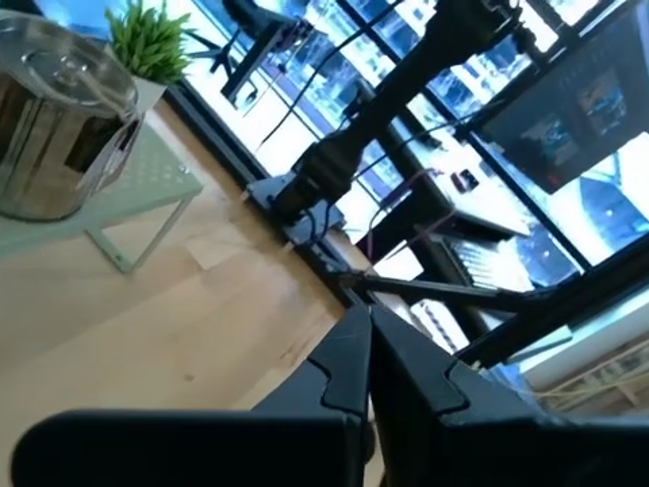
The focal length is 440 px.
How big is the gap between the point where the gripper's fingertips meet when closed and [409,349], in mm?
31

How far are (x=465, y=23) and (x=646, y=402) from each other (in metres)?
3.496

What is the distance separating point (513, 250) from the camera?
4.486ft

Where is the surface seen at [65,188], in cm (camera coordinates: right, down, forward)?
(-15.0, -3.2, 25.2)

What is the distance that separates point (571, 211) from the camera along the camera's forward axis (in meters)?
3.187

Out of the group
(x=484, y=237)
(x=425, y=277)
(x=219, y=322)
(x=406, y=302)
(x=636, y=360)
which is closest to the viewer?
(x=219, y=322)

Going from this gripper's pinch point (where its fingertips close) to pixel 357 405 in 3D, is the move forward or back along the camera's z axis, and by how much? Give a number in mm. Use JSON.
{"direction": "back", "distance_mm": 50}

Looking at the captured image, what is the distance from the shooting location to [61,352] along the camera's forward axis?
1.193 ft

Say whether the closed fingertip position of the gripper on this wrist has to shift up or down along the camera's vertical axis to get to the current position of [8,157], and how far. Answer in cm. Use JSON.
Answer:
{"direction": "up", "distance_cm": 6.6}

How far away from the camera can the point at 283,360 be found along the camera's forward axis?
53.5 centimetres

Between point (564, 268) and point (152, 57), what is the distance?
133.48 inches

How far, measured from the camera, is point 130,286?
452 mm

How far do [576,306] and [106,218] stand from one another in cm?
55.1

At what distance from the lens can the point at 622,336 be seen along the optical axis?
9.965 ft

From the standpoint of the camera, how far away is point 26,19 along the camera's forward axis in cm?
23.9

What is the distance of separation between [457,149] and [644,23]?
21.19 inches

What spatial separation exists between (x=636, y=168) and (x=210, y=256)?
3370 mm

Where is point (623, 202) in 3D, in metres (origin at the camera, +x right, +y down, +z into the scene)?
(2.088, -0.287, 3.026)

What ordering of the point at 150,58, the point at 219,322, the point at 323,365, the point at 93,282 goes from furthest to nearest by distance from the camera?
the point at 150,58 → the point at 219,322 → the point at 93,282 → the point at 323,365

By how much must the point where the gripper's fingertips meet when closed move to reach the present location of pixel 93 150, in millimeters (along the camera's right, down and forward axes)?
(-136, -71, 128)

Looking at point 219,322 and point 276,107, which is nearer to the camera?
point 219,322

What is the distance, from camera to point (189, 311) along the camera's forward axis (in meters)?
0.485

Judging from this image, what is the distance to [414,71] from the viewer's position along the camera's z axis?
0.566m

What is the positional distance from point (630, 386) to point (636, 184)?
141.0cm

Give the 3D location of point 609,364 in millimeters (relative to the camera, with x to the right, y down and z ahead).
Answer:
(2038, 867, 3096)

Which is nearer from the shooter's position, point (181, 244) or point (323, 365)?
point (323, 365)

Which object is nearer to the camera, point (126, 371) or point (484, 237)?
point (126, 371)
